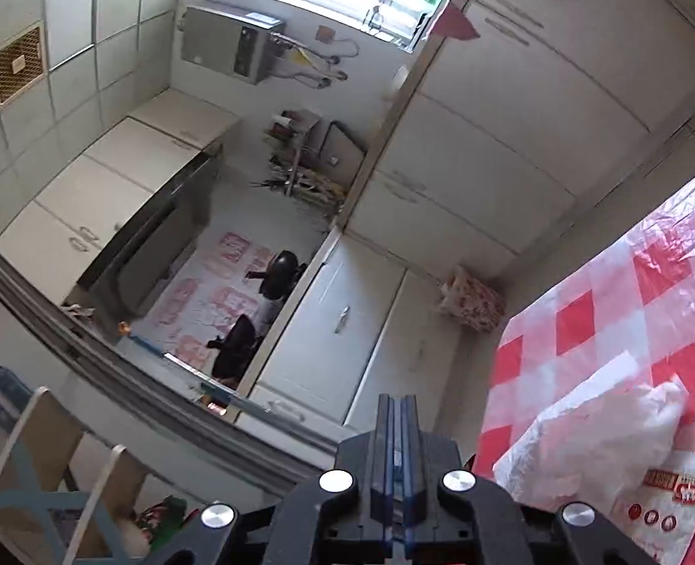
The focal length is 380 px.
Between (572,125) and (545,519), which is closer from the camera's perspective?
(545,519)

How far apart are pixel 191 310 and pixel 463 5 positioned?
1.748m

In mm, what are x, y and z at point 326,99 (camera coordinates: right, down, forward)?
(-130, -947, 1793)

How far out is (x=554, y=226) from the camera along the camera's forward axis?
4.025ft

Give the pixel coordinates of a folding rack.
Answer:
[54,487]

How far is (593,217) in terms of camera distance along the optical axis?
1.074 m

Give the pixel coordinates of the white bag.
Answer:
(595, 438)

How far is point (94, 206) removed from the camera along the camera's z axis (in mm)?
1482

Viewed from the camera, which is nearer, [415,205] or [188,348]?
[415,205]

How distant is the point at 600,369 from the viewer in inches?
9.70

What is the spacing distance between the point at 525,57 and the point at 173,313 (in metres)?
1.845

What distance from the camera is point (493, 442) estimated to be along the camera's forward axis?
1.106ft

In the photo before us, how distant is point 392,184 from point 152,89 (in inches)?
66.77

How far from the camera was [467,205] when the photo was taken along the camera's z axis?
52.51 inches

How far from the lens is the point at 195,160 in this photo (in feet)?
5.719

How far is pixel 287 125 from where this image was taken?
6.211 ft

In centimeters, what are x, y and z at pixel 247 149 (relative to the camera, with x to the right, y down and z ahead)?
(-63.9, -83.0, 220.8)

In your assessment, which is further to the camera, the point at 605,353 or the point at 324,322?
the point at 324,322

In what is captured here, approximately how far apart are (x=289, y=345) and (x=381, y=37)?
54.79 inches
